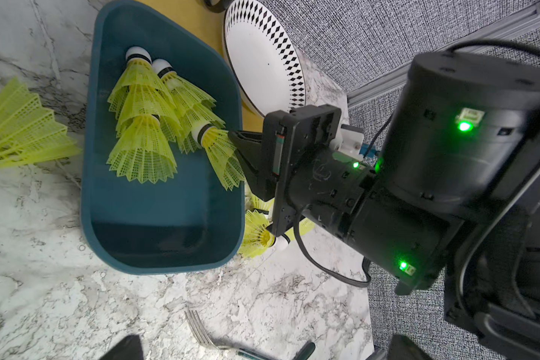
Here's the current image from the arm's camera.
Input: If the photo is rotated 90 degrees clockwise, which ends up farther right: the fork at 201,334 or the neon yellow shuttlecock at 140,159?
Output: The neon yellow shuttlecock.
Input: Which way, left or right, should the neon yellow shuttlecock at 140,159 be pushed, as seen from the camera, to bring it to the middle of the picture?
Output: Right.
Input: If a horizontal line sweeps up the photo from its bottom edge, which would it touch first, the neon yellow shuttlecock at 140,159 or the fork at 201,334?
Output: The fork.
